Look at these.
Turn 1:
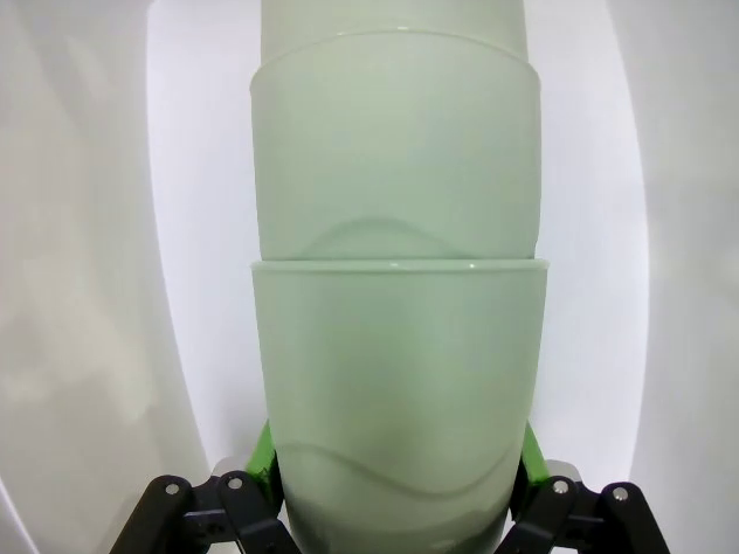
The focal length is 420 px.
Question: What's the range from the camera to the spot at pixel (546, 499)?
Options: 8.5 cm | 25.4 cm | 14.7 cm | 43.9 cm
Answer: 8.5 cm

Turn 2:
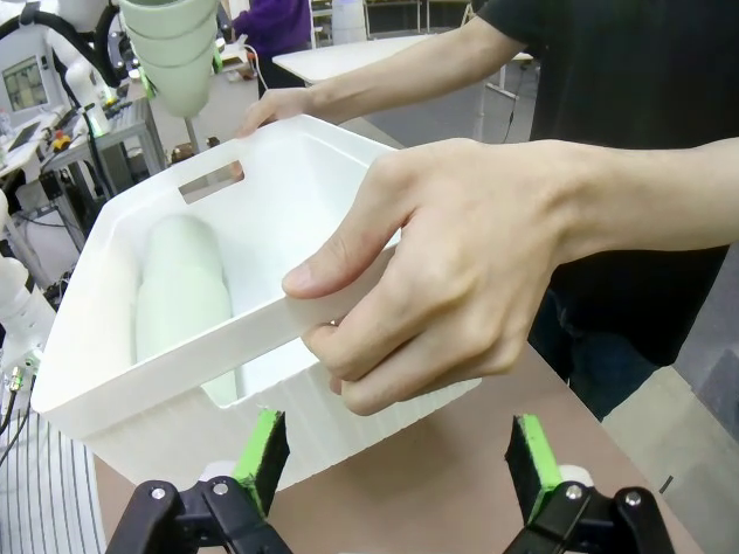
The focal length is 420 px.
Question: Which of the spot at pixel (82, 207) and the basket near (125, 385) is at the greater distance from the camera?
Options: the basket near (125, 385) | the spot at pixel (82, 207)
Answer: the spot at pixel (82, 207)

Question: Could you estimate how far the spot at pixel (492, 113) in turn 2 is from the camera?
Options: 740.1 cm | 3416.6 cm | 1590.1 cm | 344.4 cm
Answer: 344.4 cm

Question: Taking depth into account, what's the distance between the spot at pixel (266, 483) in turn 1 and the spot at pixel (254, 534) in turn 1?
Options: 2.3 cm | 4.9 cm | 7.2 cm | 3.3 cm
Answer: 2.3 cm

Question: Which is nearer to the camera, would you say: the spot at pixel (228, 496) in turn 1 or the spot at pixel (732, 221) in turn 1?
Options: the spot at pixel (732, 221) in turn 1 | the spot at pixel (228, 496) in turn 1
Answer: the spot at pixel (228, 496) in turn 1

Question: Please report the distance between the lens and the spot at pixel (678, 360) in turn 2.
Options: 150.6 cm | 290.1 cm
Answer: 150.6 cm

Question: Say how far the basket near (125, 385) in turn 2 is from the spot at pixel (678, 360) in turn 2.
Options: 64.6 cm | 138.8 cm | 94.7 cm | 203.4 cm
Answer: 203.4 cm

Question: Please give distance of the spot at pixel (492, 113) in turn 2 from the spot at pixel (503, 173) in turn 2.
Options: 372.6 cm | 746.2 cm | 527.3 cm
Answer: 372.6 cm

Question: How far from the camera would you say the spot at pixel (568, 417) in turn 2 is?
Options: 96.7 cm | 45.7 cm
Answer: 45.7 cm

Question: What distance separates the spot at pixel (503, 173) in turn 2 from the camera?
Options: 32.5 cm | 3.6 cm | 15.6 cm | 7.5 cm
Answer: 15.6 cm

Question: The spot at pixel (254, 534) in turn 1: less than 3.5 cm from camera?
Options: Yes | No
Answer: No

